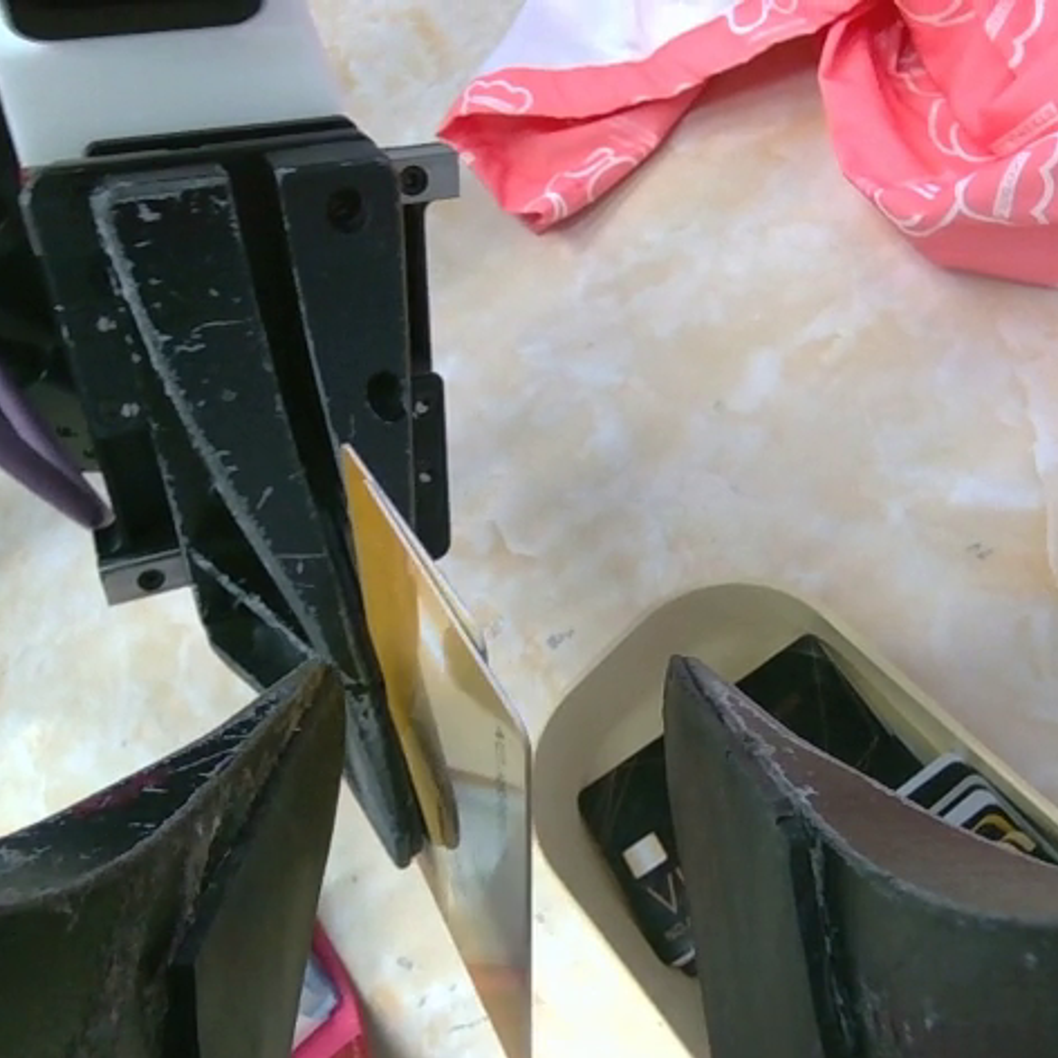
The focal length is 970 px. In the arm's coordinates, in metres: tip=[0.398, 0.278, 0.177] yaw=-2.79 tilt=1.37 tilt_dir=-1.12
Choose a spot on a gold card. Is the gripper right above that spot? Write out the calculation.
Gold card: pixel (471, 873)
Going straight down, the gripper lands at: (740, 851)
Error right in the picture ≈ -0.010 m
Error up in the picture ≈ -0.027 m
Picture right, in the arm's axes = (cos(yaw), sin(yaw)) = (cos(-2.79), sin(-2.79)) = (-0.939, -0.344)
Picture up, in the arm's axes = (-sin(yaw), cos(yaw)) = (0.344, -0.939)
Move = error right × picture right + error up × picture up = -0.010 × (-0.939, -0.344) + (-0.027) × (0.344, -0.939) = (0.000, 0.029) m
Goal = tip + move = (0.398, 0.278) + (0.000, 0.029) = (0.398, 0.307) m
Length of the move = √(0.000² + 0.029²) = 0.029 m
Lined up (within 0.02 m)? 0.029 ≥ 0.02, so no
